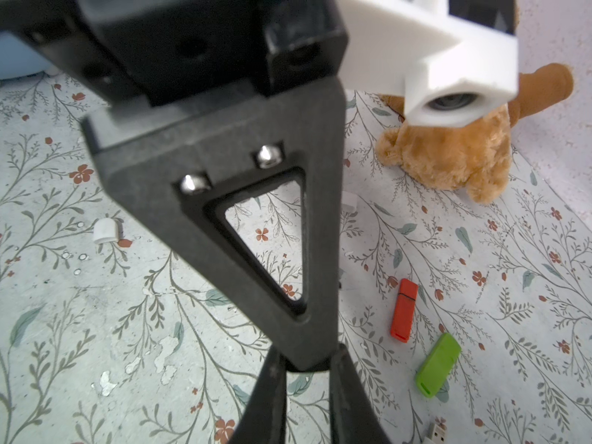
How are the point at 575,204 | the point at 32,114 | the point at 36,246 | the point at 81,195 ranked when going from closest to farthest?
the point at 36,246, the point at 81,195, the point at 32,114, the point at 575,204

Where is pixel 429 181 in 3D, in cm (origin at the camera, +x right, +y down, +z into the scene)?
(15.9, -4.5, 28.5)

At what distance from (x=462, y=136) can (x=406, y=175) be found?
84 mm

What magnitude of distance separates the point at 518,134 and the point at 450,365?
0.410 meters

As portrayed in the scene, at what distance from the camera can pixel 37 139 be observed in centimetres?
25.3

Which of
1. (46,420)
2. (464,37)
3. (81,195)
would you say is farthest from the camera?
(81,195)

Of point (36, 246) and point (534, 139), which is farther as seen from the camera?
point (534, 139)

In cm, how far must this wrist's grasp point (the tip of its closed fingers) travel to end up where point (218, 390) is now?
13.8

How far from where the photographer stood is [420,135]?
0.265 meters

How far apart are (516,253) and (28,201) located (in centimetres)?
52.2

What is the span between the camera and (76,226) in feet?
0.744

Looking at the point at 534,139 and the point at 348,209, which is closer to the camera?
the point at 348,209

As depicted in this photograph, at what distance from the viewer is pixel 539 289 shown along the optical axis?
28.4cm

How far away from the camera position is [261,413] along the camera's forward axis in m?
0.065

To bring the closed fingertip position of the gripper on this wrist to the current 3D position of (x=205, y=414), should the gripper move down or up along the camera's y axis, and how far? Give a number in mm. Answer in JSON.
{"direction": "down", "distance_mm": 83}

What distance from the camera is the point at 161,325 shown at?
0.679 ft

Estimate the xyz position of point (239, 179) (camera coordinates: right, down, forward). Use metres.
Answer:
(-0.013, -0.010, 0.061)

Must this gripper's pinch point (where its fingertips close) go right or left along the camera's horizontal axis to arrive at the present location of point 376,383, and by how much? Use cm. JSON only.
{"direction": "right", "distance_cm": 6.5}

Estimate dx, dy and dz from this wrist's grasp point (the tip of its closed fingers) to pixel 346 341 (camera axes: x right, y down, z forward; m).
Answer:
(0.041, 0.052, 0.129)

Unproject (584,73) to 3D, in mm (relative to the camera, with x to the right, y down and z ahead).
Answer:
(412, -197, 328)

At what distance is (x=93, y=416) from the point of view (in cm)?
17.9

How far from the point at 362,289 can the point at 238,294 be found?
0.659 ft

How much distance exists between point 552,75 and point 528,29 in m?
0.163

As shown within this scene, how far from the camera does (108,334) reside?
0.199 meters

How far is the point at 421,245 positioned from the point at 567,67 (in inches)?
10.00

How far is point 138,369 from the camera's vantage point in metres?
0.193

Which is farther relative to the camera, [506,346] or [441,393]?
[506,346]
